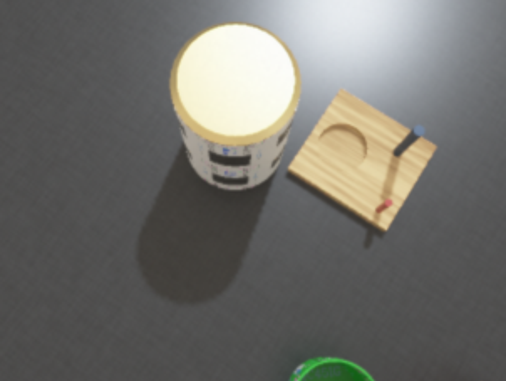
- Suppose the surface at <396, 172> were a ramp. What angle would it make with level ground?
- roughly 0°
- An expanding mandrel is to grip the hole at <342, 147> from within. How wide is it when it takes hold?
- roughly 1.3 inches
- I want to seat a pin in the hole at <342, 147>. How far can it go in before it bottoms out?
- roughly 0.2 inches
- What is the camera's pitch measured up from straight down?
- roughly 11°
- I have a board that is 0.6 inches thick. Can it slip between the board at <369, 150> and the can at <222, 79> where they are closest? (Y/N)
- N
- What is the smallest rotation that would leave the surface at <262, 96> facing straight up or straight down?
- roughly 0°
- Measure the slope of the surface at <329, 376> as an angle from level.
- roughly 0°
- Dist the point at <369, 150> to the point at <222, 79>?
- roughly 5.9 inches
